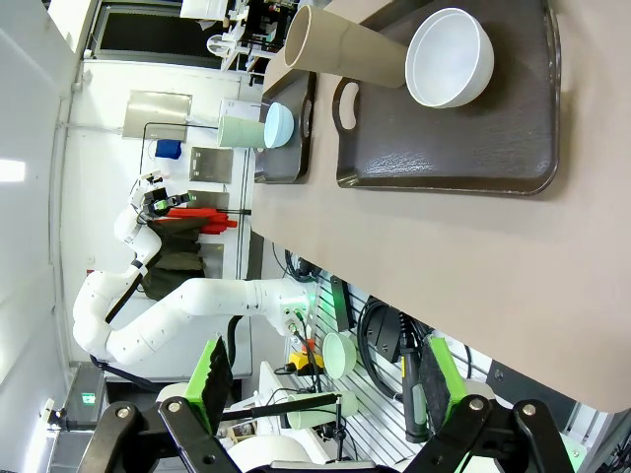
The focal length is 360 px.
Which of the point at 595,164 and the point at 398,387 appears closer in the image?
the point at 595,164

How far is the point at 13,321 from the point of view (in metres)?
2.470

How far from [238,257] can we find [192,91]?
2.293 meters

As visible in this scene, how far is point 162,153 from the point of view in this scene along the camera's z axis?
407.6cm

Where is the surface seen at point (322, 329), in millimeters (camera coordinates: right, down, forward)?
(19, 247, 1013)

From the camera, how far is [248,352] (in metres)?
4.663

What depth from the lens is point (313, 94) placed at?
2.470 feet

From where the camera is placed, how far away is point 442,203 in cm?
40.4

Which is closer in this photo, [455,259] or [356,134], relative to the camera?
[455,259]

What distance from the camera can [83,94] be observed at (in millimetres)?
3586

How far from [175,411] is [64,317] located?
5.019 m

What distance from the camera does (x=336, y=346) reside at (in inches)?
33.26

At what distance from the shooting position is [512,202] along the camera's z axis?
12.30 inches

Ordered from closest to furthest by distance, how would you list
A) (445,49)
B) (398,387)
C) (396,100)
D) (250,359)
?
1. (445,49)
2. (396,100)
3. (398,387)
4. (250,359)

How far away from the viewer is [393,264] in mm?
490

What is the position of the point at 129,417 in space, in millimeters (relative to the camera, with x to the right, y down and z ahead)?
(-54, 50, 84)

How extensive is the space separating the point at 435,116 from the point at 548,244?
8.43 inches

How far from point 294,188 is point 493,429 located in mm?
792

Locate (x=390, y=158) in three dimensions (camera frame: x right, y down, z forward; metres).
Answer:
(0.106, -0.122, 0.491)

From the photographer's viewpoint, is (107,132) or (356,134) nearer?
(356,134)

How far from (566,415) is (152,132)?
15.351ft

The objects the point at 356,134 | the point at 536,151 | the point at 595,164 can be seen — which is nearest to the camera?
the point at 595,164

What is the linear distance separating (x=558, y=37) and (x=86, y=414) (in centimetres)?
478.2
